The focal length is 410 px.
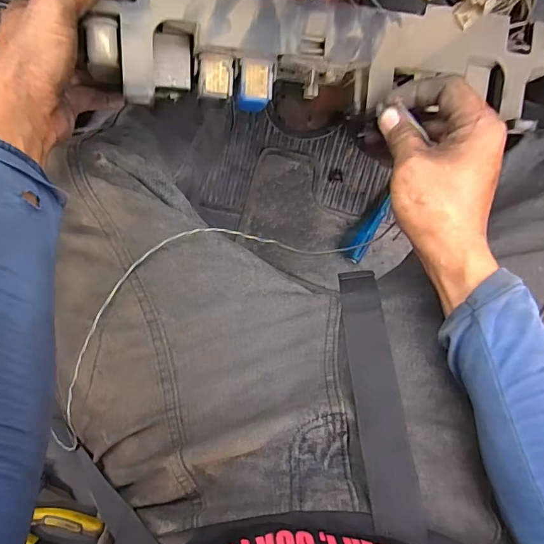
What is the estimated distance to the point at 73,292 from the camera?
0.347 metres

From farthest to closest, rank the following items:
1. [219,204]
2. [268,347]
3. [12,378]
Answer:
1. [219,204]
2. [268,347]
3. [12,378]

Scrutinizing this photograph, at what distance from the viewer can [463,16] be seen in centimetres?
38.8

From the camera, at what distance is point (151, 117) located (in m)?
0.487

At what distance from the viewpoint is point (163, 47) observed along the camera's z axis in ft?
1.113

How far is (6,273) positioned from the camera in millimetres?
232

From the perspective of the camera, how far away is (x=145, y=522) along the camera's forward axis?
0.282 metres

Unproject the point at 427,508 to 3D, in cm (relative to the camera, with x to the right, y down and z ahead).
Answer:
(10.4, 16.1, 27.7)

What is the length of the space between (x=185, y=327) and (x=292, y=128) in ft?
1.935

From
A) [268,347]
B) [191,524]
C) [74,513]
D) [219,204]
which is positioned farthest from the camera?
[219,204]

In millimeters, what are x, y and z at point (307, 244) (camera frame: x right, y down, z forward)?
(60, -45, 784)

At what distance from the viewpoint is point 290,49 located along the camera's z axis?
346 millimetres

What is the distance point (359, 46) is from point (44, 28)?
0.234 metres

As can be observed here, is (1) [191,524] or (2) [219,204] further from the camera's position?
(2) [219,204]

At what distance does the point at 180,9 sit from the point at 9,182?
17.7 cm

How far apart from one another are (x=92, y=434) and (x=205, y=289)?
155mm

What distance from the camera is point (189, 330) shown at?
341 millimetres

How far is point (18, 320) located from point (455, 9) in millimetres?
419

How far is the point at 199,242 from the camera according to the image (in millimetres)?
372

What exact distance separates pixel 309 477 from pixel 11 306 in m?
0.226

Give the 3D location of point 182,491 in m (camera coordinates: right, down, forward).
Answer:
(-0.067, 0.165, 0.288)

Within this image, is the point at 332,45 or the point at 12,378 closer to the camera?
the point at 12,378

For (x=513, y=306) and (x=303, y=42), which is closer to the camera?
(x=513, y=306)
